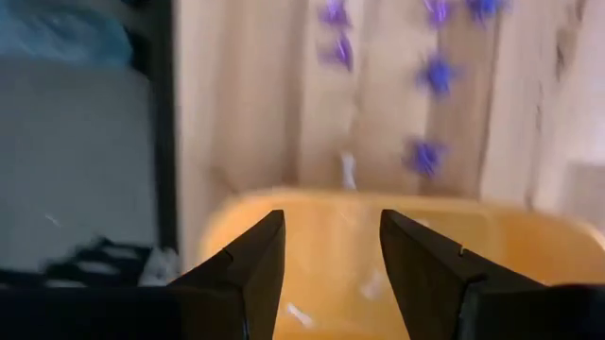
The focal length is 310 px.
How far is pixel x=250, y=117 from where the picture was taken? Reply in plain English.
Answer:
Roughly 22.5 cm from the viewpoint.
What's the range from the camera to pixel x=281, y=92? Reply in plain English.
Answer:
21.9 cm, roughly.
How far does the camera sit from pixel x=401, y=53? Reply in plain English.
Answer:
It's roughly 20.7 cm from the lens.
